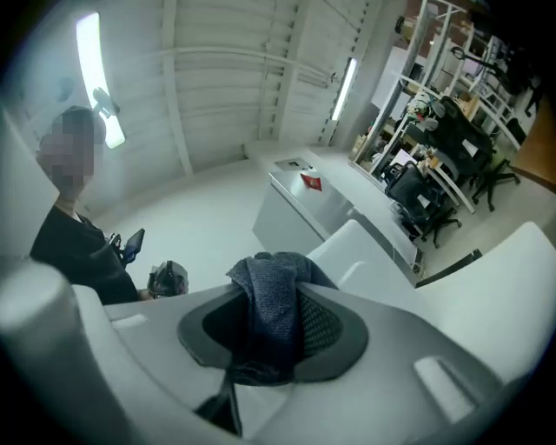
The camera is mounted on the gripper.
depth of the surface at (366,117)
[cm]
It's about 220.7cm away.

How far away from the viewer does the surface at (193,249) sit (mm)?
The camera is 968mm from the surface at (193,249).

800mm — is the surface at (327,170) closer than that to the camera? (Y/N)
N

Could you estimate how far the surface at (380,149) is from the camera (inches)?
Estimated at 84.8in.

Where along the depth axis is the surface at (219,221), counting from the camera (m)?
Depth: 1.158m.

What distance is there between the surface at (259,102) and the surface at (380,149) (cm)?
The distance is about 258.2cm.

